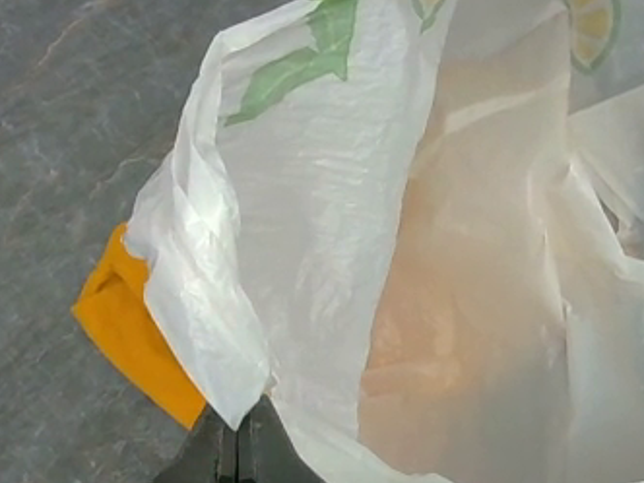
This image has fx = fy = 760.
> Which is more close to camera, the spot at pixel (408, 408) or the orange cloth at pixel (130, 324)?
spot at pixel (408, 408)
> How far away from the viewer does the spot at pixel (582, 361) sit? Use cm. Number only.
35.8
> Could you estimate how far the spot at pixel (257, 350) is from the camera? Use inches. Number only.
5.1
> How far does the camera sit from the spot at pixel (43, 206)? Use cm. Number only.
49.8
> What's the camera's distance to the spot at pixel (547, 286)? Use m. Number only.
0.361
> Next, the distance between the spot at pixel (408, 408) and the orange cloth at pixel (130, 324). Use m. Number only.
0.176
